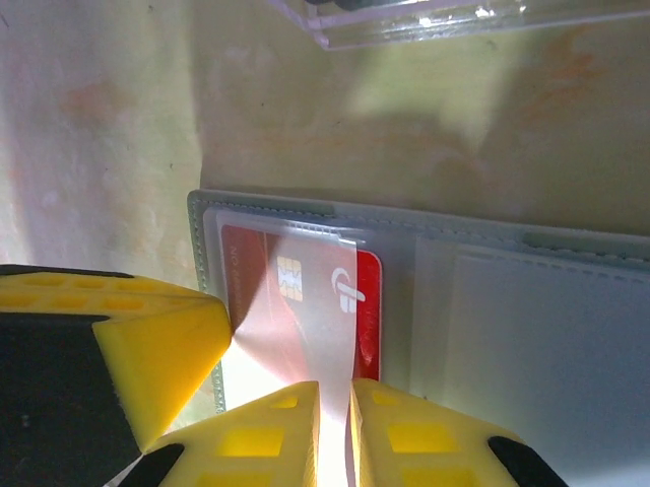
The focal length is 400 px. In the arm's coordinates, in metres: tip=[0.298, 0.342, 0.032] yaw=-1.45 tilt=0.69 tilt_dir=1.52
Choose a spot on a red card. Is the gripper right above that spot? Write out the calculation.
Red card: pixel (368, 305)
Where the gripper would land: (364, 373)
Error right in the picture ~ 0.000 m
Error up in the picture ~ 0.018 m
Picture right, in the arm's axes = (cos(yaw), sin(yaw)) = (cos(-1.45), sin(-1.45)) = (0.121, -0.993)
Picture up, in the arm's axes = (-sin(yaw), cos(yaw)) = (0.993, 0.121)
Move = error right * picture right + error up * picture up = 0.000 * (0.121, -0.993) + 0.018 * (0.993, 0.121) = (0.018, 0.002) m
New position = tip + move = (0.298, 0.342) + (0.018, 0.002) = (0.316, 0.344) m
Length of the move = sqrt(0.018**2 + 0.002**2) = 0.018 m
Lined up (within 0.02 m)? 0.018 < 0.02, so yes
